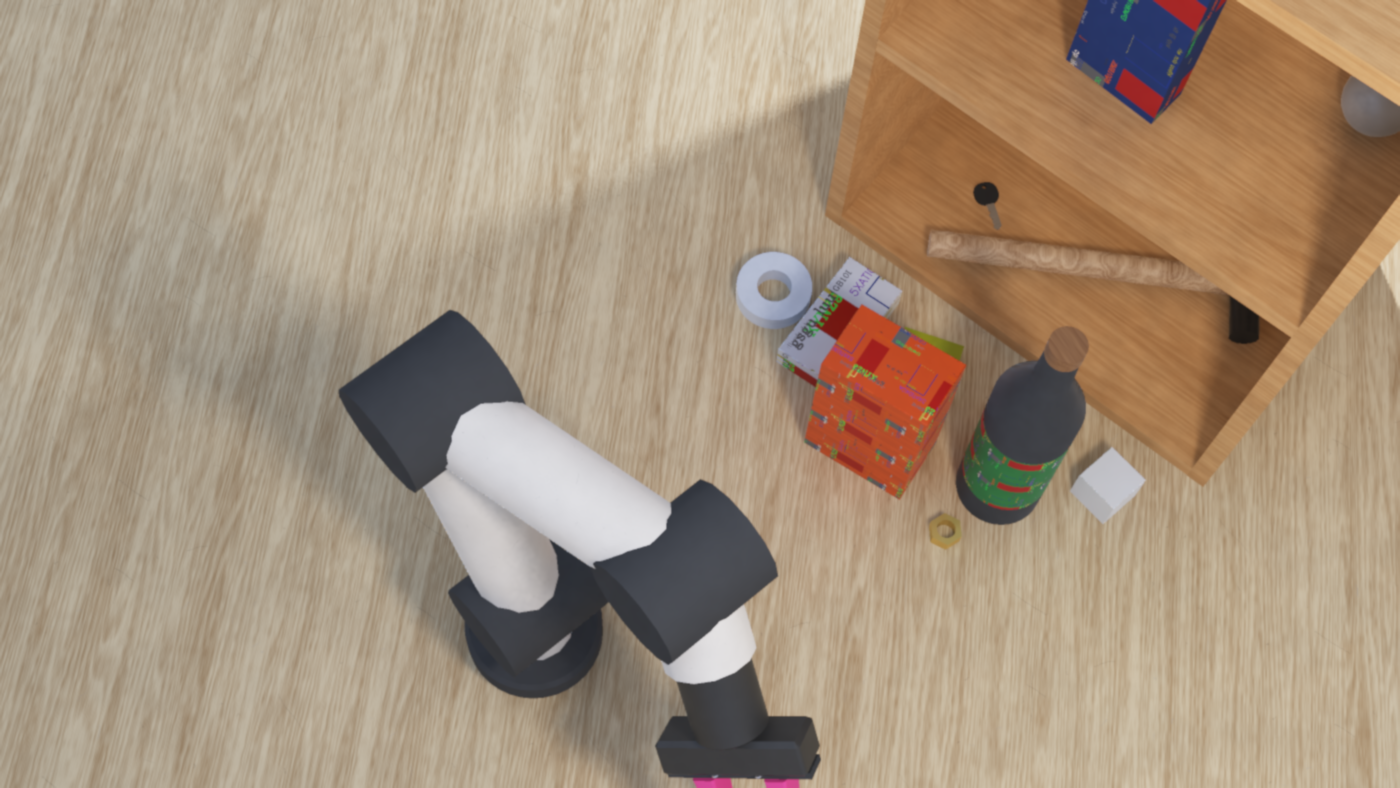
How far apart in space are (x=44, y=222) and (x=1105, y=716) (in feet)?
3.458

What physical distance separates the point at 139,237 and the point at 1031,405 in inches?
33.03

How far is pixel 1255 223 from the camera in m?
1.444

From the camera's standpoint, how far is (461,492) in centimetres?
135.1

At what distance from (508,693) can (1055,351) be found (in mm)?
543

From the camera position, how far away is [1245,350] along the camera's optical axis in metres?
1.729

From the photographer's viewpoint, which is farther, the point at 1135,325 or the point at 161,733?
the point at 1135,325

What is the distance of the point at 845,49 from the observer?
73.29 inches

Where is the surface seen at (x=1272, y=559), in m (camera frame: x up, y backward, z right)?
(-0.145, -1.670, 0.502)

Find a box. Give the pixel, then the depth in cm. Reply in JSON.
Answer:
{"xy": [835, 317], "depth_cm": 171.6}

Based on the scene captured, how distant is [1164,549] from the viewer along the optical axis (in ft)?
5.480

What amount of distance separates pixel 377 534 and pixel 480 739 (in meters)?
0.204

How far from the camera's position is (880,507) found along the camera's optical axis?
1678 mm

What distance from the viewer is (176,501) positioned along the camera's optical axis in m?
1.661

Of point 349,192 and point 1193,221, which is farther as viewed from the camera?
point 349,192

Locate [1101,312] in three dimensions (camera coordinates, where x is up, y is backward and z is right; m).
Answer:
(0.074, -1.739, 0.367)

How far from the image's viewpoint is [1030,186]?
1788 millimetres

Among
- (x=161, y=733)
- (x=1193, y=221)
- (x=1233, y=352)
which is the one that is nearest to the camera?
(x=1193, y=221)
